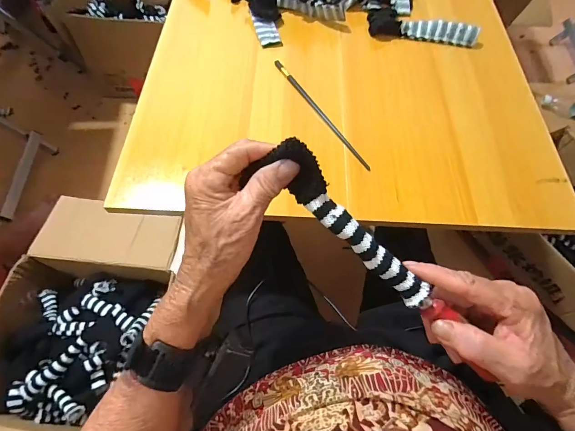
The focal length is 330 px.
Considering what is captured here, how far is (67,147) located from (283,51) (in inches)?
36.13

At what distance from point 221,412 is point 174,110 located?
1.287 feet

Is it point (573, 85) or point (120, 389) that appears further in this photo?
point (573, 85)

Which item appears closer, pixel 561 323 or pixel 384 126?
pixel 384 126

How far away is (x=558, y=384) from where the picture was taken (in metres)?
0.241

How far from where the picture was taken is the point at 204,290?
24.5 centimetres

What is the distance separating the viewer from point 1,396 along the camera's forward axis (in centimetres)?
56.6

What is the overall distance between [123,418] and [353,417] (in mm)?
175

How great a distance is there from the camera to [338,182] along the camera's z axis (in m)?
0.431

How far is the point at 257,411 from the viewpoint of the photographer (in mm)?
316

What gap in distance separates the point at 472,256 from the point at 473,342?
76.3 cm

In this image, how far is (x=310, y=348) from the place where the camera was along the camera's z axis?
459mm

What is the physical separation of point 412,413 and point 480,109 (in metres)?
0.431

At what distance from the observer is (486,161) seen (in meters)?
0.455

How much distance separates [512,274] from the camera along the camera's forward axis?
822 mm

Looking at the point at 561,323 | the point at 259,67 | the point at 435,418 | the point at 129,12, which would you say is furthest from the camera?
the point at 129,12

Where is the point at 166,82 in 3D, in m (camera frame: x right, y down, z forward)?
(-0.182, -0.201, 0.503)

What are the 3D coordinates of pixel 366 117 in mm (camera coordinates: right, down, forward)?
(115, -143, 487)

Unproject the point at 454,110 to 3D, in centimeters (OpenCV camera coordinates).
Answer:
(24.7, -15.6, 49.4)

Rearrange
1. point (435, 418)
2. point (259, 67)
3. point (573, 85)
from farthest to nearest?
point (573, 85) > point (259, 67) > point (435, 418)

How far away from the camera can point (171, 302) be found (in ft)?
0.817

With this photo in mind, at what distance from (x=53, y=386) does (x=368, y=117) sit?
2.179ft

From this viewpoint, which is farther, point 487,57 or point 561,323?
point 561,323
